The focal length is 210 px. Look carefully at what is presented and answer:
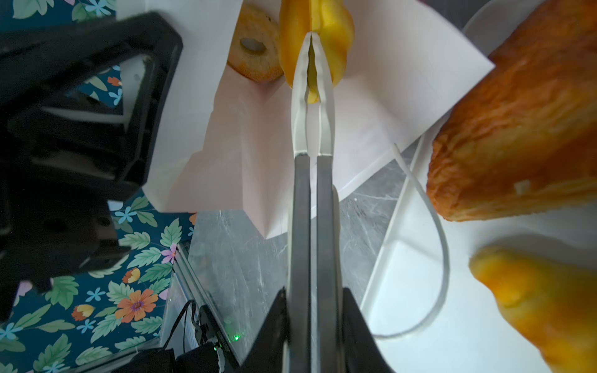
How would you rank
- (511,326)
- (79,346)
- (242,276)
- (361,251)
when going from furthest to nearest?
1. (79,346)
2. (242,276)
3. (361,251)
4. (511,326)

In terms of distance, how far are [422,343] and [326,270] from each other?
160 mm

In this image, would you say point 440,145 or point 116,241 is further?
point 440,145

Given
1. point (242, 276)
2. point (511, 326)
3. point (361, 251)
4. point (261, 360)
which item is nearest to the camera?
point (261, 360)

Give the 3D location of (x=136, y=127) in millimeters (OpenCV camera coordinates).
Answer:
(-88, -25, 104)

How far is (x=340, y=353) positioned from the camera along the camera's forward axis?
0.069 metres

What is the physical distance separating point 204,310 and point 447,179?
0.494 metres

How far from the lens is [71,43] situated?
7.4cm

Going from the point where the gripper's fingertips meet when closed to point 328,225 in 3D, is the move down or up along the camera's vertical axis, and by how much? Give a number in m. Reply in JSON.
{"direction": "up", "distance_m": 0.033}

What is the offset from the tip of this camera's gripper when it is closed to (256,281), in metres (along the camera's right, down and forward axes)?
(-0.089, 0.103, 0.244)

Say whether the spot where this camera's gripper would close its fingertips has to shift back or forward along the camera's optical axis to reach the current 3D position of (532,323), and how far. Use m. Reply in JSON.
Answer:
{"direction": "forward", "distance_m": 0.020}

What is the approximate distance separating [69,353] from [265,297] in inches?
22.43

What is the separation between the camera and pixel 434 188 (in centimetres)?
15.2

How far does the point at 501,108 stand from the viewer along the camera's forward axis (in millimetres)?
111

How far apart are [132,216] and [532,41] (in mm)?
699

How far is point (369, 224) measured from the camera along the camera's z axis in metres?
0.218

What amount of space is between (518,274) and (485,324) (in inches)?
2.04

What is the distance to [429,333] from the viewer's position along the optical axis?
6.78 inches

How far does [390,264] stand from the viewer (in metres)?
0.197

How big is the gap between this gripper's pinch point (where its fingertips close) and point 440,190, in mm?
114

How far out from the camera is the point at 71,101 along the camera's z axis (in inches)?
3.96

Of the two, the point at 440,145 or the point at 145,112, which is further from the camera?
the point at 440,145

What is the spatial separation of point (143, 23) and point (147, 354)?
16.38 inches

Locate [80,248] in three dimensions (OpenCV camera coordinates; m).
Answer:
(-0.098, 0.027, 0.088)

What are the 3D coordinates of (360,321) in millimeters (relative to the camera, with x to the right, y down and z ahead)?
(17, 46, 73)

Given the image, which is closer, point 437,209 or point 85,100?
point 85,100

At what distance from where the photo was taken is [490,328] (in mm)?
148
